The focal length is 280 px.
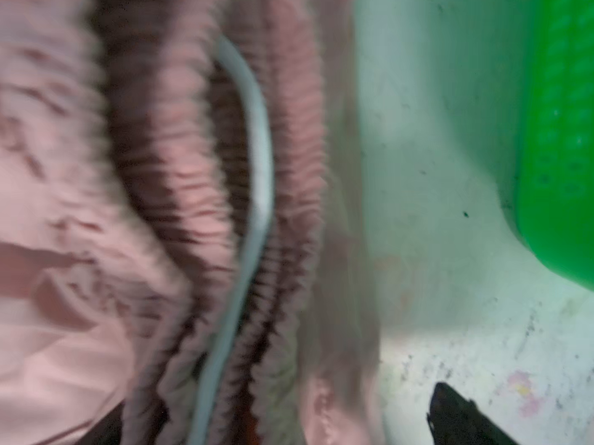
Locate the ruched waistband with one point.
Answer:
[160, 202]

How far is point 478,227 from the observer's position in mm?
131

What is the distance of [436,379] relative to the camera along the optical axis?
133 mm

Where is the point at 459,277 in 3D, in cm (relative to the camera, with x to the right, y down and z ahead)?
(7.3, 2.4, 13.1)

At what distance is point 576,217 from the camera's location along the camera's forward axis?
0.10m

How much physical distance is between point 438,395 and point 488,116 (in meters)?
0.11

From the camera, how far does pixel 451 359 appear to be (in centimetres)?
13.3

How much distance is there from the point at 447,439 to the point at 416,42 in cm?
13.4

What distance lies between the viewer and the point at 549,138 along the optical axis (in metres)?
0.11

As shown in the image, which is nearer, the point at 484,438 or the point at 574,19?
the point at 484,438

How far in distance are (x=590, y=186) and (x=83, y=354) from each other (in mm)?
183

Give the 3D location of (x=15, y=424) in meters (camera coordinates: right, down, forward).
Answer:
(-0.105, 0.070, 0.098)

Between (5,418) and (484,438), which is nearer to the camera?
(484,438)

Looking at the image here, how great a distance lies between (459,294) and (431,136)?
6.8cm

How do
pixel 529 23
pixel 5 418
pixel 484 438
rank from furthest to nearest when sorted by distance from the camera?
pixel 529 23, pixel 5 418, pixel 484 438

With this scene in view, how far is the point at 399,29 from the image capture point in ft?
0.39

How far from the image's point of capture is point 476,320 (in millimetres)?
134

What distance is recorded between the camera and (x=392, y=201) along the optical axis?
0.402 feet
